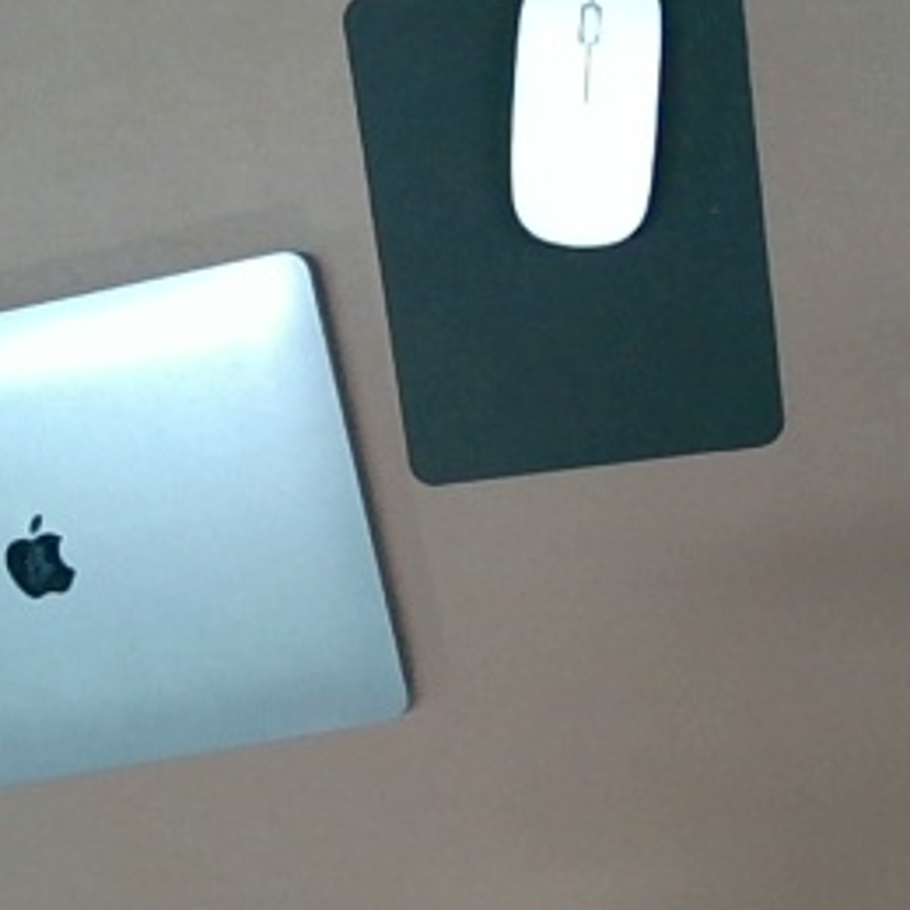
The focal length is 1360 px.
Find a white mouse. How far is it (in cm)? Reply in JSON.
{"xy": [589, 19], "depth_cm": 53.6}
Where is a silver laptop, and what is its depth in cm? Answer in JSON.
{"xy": [54, 540], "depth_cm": 60.7}
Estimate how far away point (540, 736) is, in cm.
62.5
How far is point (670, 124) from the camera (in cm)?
56.5
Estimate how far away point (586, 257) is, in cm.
57.8
